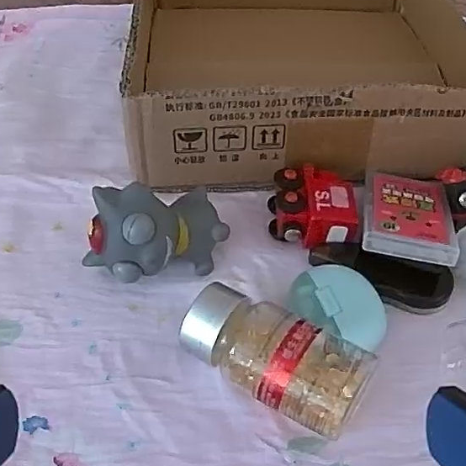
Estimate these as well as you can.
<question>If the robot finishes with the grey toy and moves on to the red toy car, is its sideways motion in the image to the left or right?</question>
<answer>right</answer>
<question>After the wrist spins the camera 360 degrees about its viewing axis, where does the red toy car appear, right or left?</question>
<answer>right</answer>
